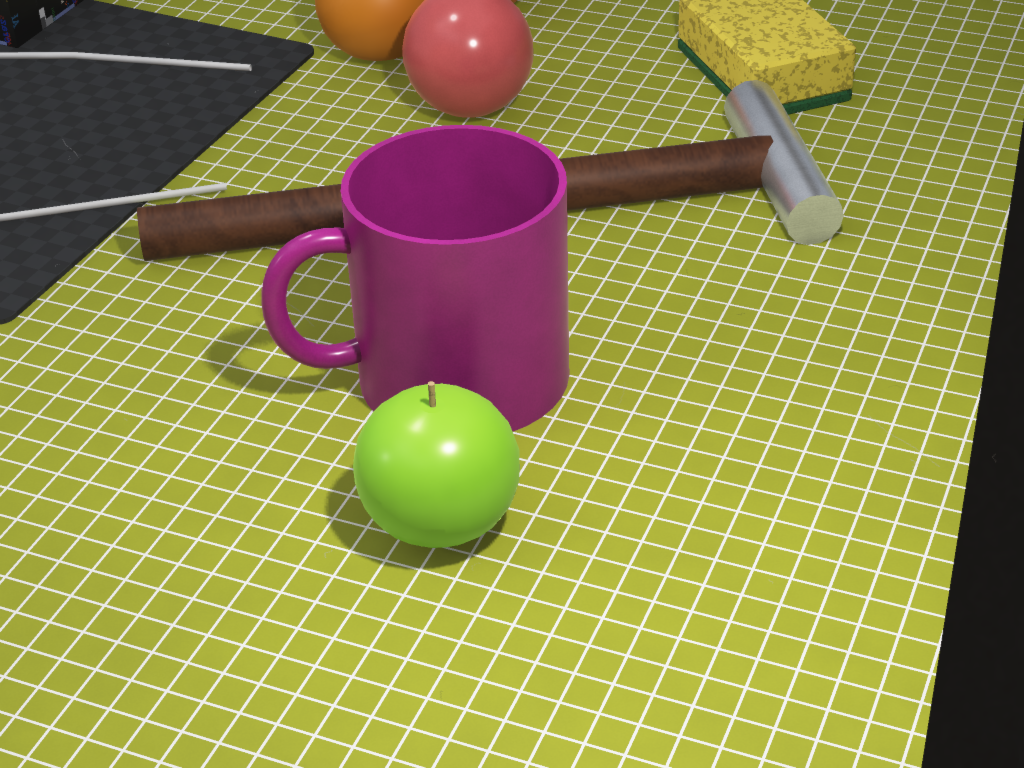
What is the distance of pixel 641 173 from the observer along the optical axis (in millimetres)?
878

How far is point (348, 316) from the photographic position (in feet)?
2.72

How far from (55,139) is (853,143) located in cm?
40.3

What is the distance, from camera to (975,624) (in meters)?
0.39

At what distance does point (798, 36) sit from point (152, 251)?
1.138 ft

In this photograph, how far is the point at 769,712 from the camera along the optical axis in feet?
2.10

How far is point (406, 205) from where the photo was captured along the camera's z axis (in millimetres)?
783

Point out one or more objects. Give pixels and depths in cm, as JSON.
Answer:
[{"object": "mug", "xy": [446, 289], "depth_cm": 71.3}, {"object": "sponge", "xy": [769, 49], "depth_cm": 94.6}]

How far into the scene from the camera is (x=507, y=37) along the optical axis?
92.5 cm

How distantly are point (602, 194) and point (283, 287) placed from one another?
200mm

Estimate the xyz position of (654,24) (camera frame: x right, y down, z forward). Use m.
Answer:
(0.079, -0.200, 1.041)

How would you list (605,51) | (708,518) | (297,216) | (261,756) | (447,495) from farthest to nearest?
(605,51) > (297,216) > (708,518) > (447,495) > (261,756)

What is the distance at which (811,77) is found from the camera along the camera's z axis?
0.95 meters

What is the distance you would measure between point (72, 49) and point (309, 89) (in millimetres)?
143

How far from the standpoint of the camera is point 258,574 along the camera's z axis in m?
0.70

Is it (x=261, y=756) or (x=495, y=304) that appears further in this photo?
(x=495, y=304)

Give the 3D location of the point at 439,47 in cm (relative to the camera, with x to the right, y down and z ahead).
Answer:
(-3.6, -16.6, 92.1)

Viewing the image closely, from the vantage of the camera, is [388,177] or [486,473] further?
[388,177]
